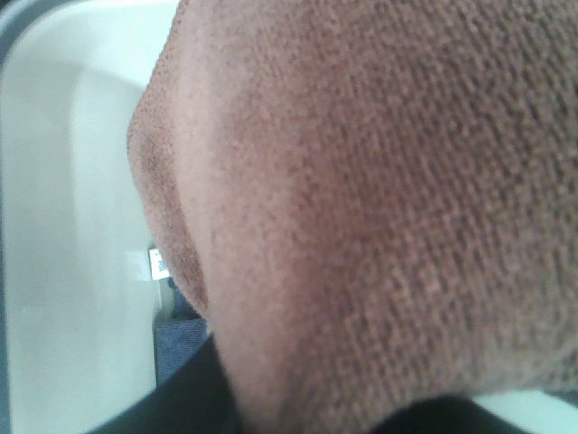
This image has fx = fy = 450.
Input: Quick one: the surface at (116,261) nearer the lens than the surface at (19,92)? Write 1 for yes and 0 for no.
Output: 0
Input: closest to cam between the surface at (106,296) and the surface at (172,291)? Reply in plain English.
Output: Of the surface at (106,296) and the surface at (172,291), the lower depth value goes to the surface at (106,296).
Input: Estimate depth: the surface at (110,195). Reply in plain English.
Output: From the viewpoint of this photo, the surface at (110,195) is 0.298 meters away.
